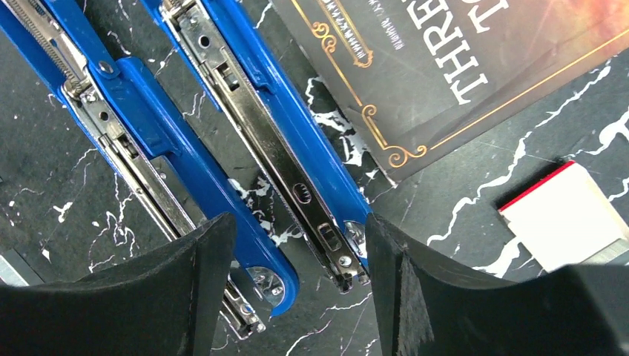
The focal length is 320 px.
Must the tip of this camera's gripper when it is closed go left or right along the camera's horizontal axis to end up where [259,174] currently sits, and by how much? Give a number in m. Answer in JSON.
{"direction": "left", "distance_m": 0.021}

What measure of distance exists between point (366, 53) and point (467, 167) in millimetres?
73

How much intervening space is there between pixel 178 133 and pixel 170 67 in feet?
0.110

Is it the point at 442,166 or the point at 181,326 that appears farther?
the point at 442,166

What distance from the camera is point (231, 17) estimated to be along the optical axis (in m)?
0.129

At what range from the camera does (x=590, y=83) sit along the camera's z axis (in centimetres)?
13.8

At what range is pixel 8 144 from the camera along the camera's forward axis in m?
0.172

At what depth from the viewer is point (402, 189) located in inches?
6.33

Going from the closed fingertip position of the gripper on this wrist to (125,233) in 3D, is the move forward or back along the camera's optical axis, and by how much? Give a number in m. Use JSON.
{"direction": "forward", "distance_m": 0.034}

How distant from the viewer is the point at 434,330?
0.065 meters

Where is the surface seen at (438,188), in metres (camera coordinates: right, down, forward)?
(0.061, 0.003, 0.159)

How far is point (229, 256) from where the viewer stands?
0.139 metres

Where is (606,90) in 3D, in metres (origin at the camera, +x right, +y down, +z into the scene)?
(0.127, -0.039, 0.139)

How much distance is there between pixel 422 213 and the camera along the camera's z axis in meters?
0.164

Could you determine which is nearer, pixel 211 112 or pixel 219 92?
pixel 219 92

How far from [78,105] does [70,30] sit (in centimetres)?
3.0

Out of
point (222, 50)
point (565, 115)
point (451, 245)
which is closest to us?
point (222, 50)

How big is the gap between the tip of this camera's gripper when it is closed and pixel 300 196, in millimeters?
16

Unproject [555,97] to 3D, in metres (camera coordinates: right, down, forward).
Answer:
(0.107, -0.037, 0.141)

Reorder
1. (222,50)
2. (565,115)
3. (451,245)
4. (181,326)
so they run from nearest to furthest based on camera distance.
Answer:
(181,326)
(222,50)
(565,115)
(451,245)

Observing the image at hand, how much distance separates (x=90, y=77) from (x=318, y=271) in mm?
141

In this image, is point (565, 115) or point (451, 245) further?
point (451, 245)

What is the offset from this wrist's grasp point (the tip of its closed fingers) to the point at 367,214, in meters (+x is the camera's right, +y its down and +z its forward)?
(0.031, -0.003, -0.009)

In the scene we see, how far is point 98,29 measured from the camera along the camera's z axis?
15.0 centimetres

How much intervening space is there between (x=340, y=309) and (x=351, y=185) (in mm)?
82

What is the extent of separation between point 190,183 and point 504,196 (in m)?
0.152

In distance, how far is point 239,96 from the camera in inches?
5.02
